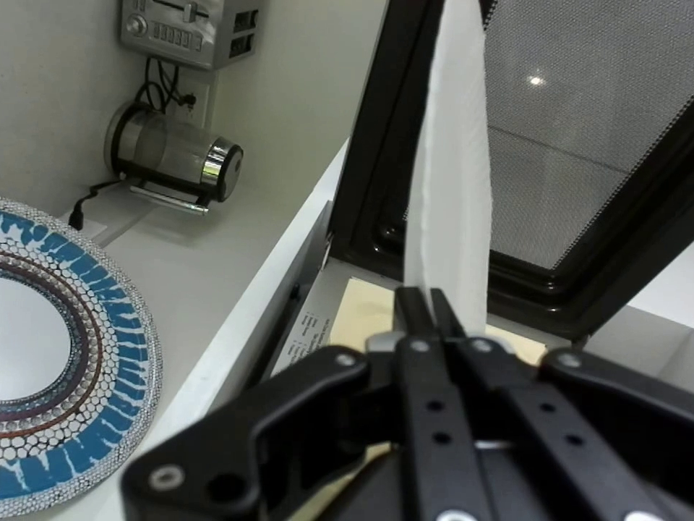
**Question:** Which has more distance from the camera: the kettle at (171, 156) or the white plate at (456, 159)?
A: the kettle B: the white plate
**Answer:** A

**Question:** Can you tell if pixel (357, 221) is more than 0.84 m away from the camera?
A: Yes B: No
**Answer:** B

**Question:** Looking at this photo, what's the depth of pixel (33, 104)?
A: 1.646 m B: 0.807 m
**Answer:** B

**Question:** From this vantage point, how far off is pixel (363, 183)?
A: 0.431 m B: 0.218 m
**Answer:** A

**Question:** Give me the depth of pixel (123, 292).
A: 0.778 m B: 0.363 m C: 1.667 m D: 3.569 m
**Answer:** A

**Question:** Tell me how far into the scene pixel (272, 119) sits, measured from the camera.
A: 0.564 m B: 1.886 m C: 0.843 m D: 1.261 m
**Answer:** D

